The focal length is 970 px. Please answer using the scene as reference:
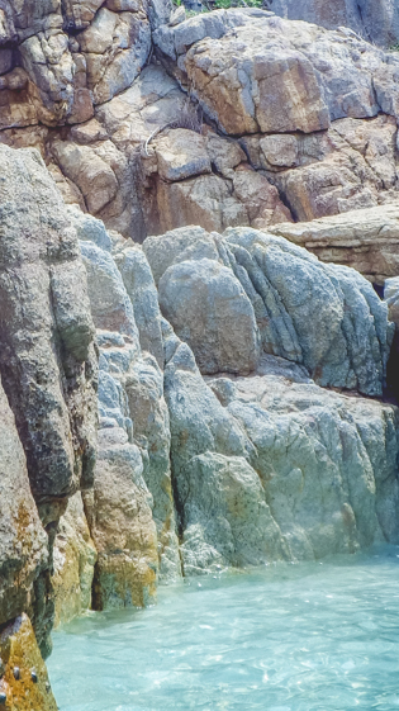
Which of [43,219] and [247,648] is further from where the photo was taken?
[247,648]

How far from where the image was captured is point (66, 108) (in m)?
18.1

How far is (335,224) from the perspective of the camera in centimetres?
1361

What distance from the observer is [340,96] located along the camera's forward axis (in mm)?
18076

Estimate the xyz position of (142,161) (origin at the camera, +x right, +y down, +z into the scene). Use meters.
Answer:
(-1.08, -3.67, 17.96)

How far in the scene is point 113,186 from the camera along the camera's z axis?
58.8 ft

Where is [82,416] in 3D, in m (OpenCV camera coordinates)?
(-0.65, 0.33, 5.43)

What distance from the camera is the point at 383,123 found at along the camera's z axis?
18.3 metres

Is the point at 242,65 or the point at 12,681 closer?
the point at 12,681

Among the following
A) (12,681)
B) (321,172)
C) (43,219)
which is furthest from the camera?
(321,172)

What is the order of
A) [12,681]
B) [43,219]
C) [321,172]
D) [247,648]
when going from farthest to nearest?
[321,172], [247,648], [43,219], [12,681]

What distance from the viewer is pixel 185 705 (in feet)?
18.0

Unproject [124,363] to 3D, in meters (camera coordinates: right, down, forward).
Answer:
(-0.71, 0.06, 9.14)

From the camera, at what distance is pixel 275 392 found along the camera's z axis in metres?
10.6

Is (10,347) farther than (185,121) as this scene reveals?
No

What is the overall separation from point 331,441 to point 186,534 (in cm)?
194

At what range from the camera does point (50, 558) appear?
4.93 metres

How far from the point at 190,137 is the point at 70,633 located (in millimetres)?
12379

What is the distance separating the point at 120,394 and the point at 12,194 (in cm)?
412

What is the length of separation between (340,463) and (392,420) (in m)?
1.19

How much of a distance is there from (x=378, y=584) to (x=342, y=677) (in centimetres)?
281

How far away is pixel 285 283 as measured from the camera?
38.0 feet

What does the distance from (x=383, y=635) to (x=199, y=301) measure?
479cm
